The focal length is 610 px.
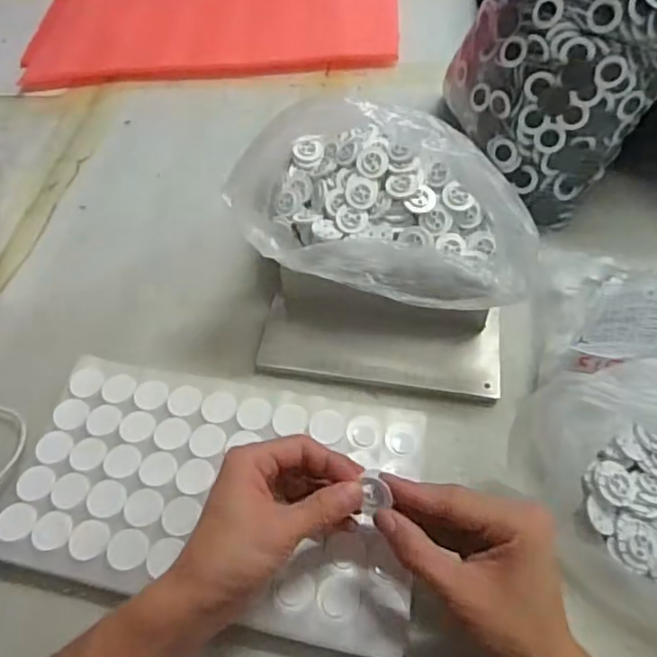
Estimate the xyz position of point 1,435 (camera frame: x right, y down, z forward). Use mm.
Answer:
(-266, 86, 483)

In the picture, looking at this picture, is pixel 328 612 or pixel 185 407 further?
pixel 185 407

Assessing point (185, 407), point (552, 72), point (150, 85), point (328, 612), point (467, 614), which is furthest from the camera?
point (150, 85)

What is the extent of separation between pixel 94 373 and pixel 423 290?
274 millimetres

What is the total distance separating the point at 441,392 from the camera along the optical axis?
505 millimetres

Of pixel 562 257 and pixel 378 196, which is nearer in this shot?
pixel 378 196

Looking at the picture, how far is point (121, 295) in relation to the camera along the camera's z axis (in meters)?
0.578

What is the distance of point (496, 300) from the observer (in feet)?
1.433

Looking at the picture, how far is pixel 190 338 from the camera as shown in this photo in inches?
21.03

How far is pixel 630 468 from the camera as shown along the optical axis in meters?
0.442

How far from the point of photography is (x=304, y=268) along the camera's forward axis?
18.37 inches

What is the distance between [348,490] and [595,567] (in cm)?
17.6

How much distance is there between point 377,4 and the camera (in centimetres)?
83.5

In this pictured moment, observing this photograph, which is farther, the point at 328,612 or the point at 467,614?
the point at 328,612

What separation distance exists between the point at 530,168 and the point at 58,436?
0.479 metres

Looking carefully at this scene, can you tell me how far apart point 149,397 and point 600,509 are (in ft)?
1.100

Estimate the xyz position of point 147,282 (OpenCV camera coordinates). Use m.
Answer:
(-0.181, -0.047, 0.590)

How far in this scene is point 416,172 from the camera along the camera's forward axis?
50.4cm

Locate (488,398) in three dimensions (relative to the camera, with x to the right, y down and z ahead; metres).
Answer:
(0.124, 0.053, 0.494)

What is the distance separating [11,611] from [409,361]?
0.343 metres

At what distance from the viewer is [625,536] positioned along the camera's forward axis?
1.396ft

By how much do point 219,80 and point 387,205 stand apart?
0.408 metres

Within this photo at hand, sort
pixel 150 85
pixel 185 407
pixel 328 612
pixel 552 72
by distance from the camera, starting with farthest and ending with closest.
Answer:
pixel 150 85
pixel 552 72
pixel 185 407
pixel 328 612
